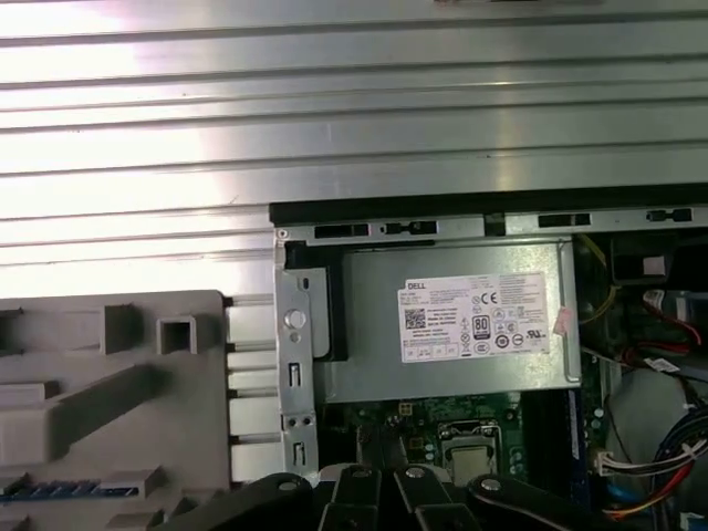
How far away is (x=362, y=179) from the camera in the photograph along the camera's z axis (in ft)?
1.261

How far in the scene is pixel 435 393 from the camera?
22.5 centimetres

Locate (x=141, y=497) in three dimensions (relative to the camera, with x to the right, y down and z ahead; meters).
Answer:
(-0.167, 0.178, 0.342)

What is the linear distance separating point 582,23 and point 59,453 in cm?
51.5

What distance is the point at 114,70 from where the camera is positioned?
384 mm

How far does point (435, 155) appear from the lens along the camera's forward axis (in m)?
0.386

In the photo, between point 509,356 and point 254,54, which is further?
point 254,54

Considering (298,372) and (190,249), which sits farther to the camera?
(190,249)

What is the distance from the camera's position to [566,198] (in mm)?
219

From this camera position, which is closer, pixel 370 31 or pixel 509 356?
pixel 509 356

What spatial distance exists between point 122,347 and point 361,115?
0.923ft

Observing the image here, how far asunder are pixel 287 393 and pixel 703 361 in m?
0.279

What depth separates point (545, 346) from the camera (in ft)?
0.743

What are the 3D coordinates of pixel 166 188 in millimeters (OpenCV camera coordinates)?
(-162, -72, 381)

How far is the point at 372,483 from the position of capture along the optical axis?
10.5 centimetres

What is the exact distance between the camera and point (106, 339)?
0.336 metres

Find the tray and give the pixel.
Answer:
[111,376]

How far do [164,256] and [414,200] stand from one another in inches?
9.98
